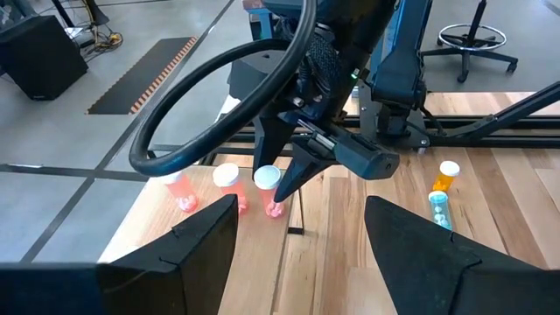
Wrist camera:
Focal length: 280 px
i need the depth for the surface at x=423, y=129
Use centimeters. Around 54.4 cm.
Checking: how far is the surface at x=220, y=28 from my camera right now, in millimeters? Around 3377 mm.
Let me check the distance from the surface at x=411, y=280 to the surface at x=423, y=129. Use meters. Around 0.531 m.
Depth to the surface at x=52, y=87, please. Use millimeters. Around 2650 mm.
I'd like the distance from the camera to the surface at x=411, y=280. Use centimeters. Around 7.8 cm.
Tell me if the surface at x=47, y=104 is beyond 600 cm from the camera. No.
